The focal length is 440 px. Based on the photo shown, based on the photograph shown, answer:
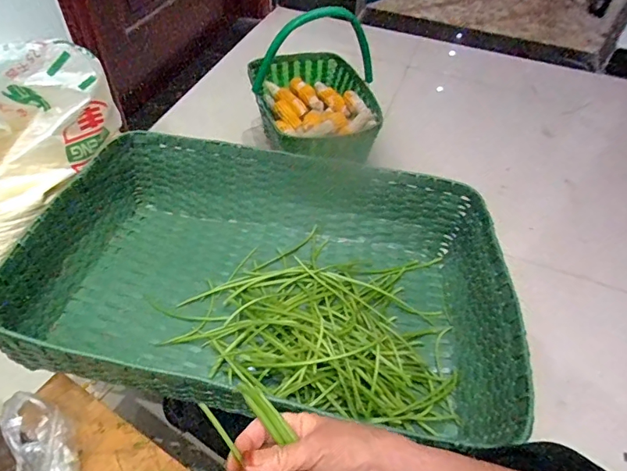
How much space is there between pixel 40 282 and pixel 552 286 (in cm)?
99.6

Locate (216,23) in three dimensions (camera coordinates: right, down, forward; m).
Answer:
(-0.336, -0.733, 1.529)

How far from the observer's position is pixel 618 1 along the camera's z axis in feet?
5.685

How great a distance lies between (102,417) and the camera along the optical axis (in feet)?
1.718

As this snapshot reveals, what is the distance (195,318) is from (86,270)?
0.201 meters

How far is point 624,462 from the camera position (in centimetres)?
77.5

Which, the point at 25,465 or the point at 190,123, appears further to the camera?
the point at 190,123

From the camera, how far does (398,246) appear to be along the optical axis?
814mm

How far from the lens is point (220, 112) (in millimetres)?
1546

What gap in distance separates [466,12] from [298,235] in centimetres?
158.3

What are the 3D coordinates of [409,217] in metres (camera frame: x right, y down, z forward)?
(0.169, -0.031, 0.792)

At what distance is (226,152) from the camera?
0.778 meters

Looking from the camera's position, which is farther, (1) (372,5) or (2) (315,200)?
(1) (372,5)

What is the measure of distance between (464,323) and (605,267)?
0.559 meters

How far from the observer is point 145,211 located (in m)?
0.822

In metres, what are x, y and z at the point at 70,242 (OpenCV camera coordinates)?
(-0.371, 0.011, 0.661)

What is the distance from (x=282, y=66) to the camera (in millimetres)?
1197

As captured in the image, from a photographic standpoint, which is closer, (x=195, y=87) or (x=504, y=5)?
(x=195, y=87)

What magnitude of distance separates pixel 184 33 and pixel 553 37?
4.588 feet

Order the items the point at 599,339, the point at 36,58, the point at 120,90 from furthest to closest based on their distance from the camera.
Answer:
the point at 120,90 → the point at 599,339 → the point at 36,58

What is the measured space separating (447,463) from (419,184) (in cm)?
52.9

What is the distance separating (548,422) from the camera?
2.720 feet

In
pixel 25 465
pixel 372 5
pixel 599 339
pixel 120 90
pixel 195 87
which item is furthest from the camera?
pixel 372 5
